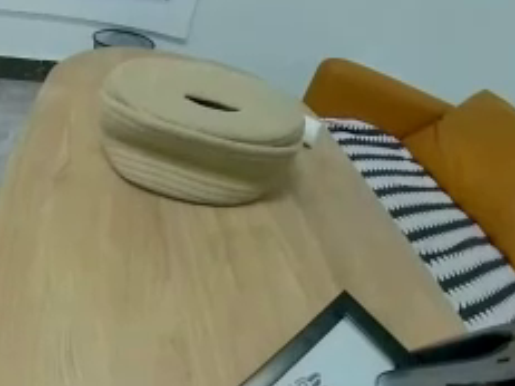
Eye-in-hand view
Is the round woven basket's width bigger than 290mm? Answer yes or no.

no

